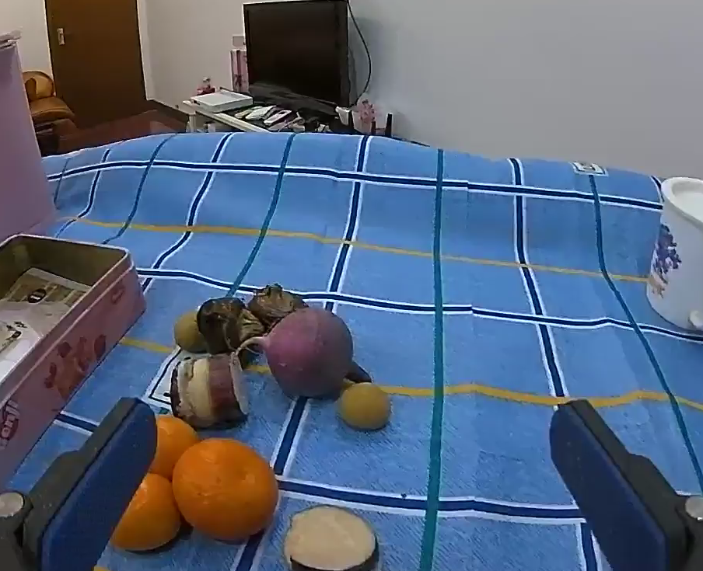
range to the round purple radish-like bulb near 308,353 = 251 millimetres.
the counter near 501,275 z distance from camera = 379 millimetres.
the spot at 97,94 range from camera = 3720 millimetres.
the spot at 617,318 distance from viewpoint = 323 millimetres.
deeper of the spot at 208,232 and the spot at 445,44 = The spot at 445,44.
